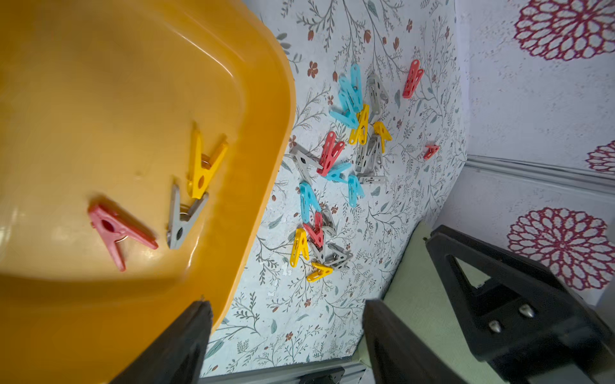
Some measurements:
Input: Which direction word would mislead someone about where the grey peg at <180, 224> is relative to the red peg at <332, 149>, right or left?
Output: right
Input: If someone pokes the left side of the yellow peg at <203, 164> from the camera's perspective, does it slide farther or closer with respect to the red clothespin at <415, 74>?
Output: closer
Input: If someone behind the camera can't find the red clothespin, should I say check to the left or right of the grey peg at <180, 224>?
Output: right
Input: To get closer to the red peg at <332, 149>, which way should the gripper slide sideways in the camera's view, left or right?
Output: right
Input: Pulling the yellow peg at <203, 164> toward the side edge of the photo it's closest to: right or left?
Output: left
